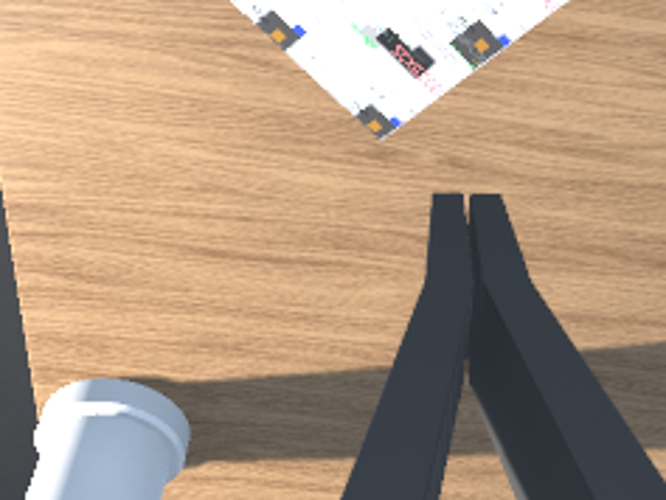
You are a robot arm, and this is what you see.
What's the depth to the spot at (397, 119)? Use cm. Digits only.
40.2

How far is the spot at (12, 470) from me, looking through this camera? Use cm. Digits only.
211.3

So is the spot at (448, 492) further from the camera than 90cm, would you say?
Nope

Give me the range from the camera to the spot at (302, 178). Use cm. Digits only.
42.7

